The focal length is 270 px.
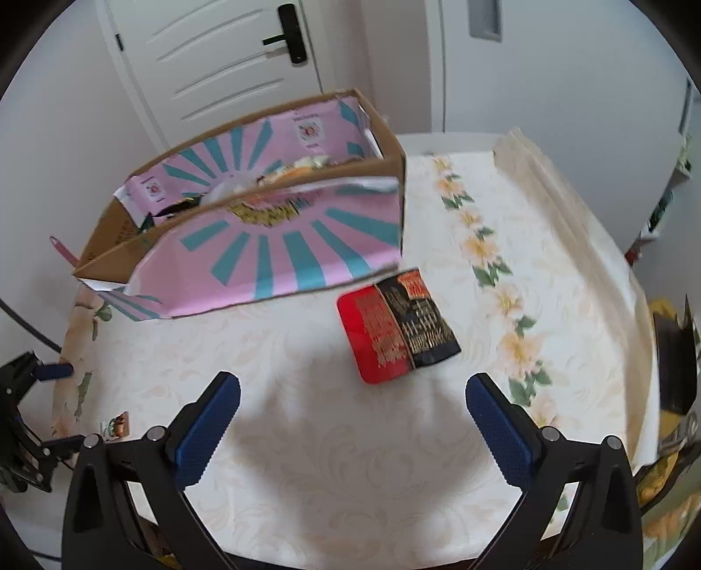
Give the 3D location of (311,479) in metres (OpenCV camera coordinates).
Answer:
(-0.025, 0.116, 0.144)

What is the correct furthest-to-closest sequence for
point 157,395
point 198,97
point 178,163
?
point 198,97, point 178,163, point 157,395

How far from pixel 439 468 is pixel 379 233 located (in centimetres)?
16.2

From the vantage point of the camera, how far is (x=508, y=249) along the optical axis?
21.6 centimetres

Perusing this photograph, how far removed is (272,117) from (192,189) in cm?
14.3

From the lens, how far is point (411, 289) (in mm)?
194

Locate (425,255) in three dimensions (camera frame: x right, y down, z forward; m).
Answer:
(0.064, -0.037, 0.225)

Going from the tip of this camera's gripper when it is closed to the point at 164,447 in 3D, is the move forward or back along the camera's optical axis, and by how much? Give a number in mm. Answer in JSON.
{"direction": "back", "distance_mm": 74}

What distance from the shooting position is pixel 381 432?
0.156 meters

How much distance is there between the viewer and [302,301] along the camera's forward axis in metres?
0.218

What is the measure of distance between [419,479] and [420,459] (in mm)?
13

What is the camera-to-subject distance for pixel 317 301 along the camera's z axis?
215mm

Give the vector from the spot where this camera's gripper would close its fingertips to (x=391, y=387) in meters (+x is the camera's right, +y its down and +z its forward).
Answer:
(0.026, 0.022, 0.042)

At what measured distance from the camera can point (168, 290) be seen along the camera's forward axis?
0.195 m

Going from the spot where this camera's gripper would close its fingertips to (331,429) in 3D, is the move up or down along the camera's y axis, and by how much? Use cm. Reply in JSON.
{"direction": "down", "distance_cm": 4.9}

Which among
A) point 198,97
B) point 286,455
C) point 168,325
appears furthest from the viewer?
point 198,97

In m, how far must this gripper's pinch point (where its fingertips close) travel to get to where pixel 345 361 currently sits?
0.057

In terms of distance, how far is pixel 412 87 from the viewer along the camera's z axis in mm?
323

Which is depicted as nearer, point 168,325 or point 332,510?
point 332,510

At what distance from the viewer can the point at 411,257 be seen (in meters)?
0.226

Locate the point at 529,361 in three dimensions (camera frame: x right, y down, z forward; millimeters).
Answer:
(129, 45, 161)

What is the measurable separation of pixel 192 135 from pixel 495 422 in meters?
1.339

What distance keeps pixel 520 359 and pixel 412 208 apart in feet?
0.576

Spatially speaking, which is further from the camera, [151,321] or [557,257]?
[151,321]

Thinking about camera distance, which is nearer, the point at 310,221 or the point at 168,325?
the point at 310,221

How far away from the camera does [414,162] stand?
29.8cm

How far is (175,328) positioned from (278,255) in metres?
0.141
